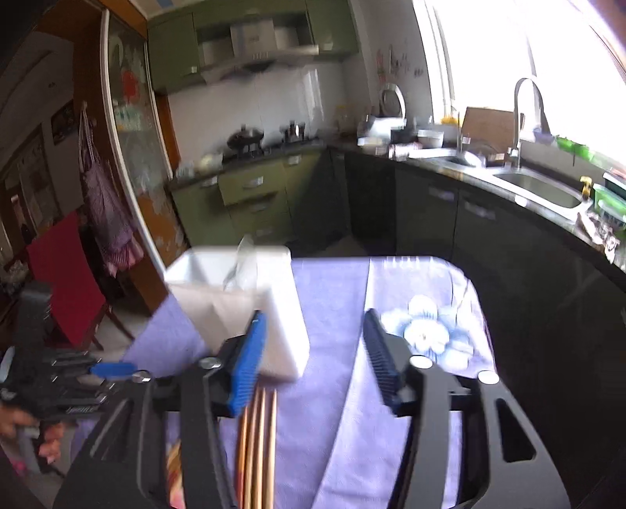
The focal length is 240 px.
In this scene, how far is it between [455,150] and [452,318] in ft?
3.838

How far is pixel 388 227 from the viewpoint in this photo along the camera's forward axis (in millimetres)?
1273

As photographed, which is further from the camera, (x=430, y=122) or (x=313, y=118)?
(x=313, y=118)

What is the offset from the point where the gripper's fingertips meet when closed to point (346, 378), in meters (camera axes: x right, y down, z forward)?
(0.044, 0.115, 0.145)

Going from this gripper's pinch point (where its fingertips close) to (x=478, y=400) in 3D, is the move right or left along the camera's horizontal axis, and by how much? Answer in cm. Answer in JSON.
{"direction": "right", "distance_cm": 5.1}

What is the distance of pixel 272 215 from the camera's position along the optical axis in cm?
194.1

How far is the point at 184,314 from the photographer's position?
1.392 feet

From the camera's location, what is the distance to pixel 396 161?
38.30 inches

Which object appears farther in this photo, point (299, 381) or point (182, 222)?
point (182, 222)

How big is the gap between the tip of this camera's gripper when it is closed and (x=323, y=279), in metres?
0.329

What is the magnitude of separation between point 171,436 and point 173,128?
95.80 inches

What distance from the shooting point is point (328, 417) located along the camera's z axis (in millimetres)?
233

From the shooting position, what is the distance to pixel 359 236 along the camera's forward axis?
1.769 metres

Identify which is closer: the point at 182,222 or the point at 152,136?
the point at 152,136

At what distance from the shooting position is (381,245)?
1.436 meters

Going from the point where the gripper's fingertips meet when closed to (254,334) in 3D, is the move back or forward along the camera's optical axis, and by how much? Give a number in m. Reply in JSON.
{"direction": "back", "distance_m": 0.032}

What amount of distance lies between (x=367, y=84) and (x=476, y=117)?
1133 mm

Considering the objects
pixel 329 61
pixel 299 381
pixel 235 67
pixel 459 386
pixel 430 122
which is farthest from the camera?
pixel 329 61

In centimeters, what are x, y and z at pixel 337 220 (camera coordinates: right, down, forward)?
(23.9, -33.8, 211.9)

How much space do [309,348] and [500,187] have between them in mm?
700

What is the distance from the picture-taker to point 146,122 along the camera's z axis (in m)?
1.272

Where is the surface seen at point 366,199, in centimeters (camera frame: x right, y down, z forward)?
(34.2, -36.5, 143.1)

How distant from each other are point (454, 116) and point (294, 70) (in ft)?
5.201

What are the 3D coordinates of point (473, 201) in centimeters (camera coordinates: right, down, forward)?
(50.9, -17.8, 61.6)

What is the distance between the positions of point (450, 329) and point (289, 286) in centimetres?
24.3

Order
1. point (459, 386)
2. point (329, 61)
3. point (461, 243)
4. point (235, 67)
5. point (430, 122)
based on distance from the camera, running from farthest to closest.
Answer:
point (329, 61)
point (235, 67)
point (430, 122)
point (461, 243)
point (459, 386)

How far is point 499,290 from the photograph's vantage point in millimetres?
588
